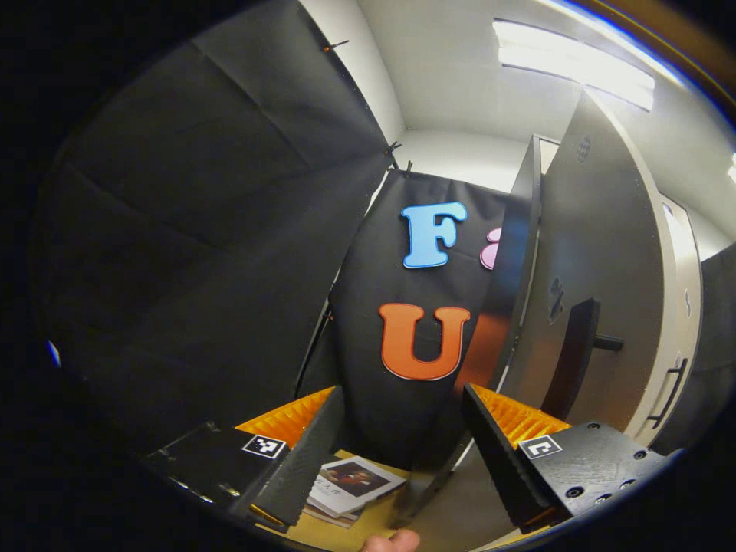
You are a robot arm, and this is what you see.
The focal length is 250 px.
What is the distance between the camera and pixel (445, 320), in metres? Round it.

0.75 metres

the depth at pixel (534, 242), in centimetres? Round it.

29 centimetres

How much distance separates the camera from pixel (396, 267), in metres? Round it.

0.85 metres

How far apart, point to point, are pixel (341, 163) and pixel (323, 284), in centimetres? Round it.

46 centimetres

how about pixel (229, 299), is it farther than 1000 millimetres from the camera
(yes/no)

no

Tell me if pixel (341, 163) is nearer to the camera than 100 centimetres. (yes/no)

yes

